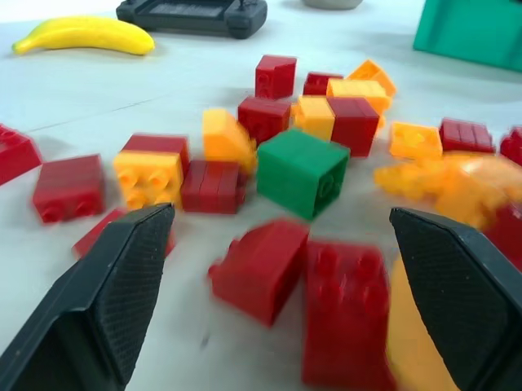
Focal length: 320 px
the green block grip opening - 5 centimetres.
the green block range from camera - 17 centimetres.
